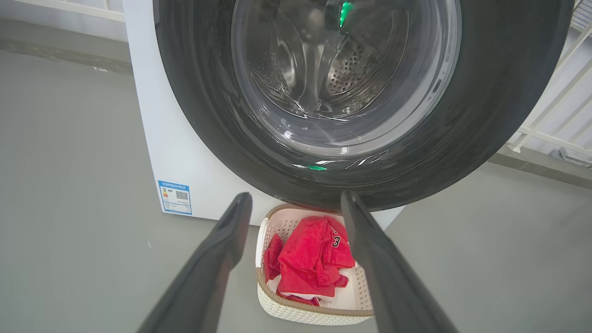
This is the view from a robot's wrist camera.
Point (262, 212) is at a depth of 55.3 centimetres.
From the camera's viewpoint, the farther of the basket near (314, 314) and point (62, 64) is point (62, 64).
Point (520, 144) is at a depth of 135.7 centimetres.
Seen from the camera, point (104, 102) lies at a depth of 83.7 centimetres.
Compared with point (235, 183), point (113, 157) is farther from the lens by 18.5 centimetres.
In the real scene, the basket near (314, 314) and point (104, 102) are separated by 102.0 centimetres, point to point.
Relative to the camera, point (279, 156) sits at a depth of 40.8 centimetres.
Measured point to point, point (520, 144) and point (235, 183) are 176.7 centimetres apart.
